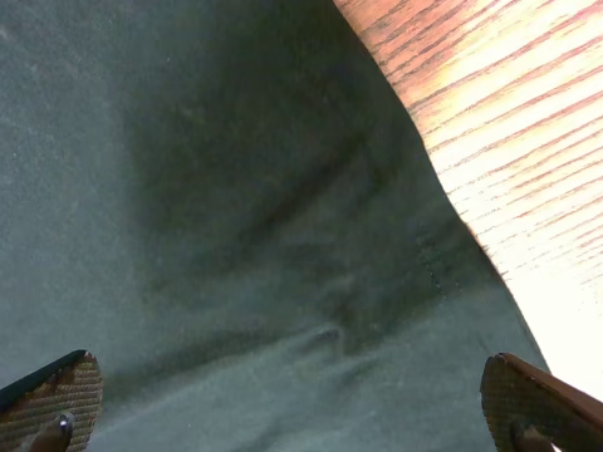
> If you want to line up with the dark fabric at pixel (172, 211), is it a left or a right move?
Left.
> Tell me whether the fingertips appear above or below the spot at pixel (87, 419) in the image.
Above.
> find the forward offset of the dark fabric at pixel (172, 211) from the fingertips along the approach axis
Around 7.0 cm.
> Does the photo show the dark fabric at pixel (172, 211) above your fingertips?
Yes.
